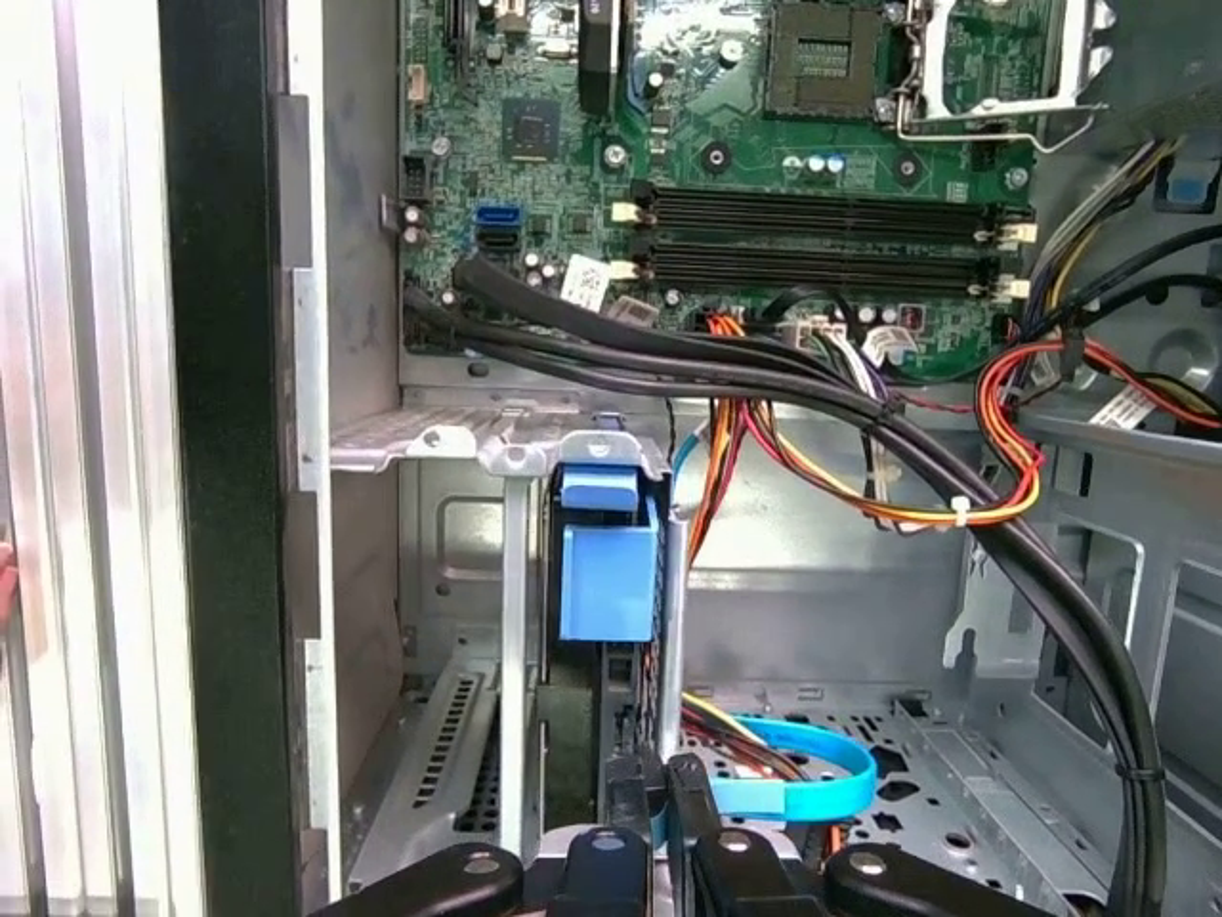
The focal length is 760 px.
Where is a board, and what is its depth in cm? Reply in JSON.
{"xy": [499, 128], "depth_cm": 28.6}
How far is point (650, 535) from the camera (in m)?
0.171
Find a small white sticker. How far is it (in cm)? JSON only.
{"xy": [587, 277], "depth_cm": 22.9}
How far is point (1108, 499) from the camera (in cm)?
25.0
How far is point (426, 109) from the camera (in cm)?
28.4
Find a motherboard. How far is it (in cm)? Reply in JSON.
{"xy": [684, 157], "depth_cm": 29.0}
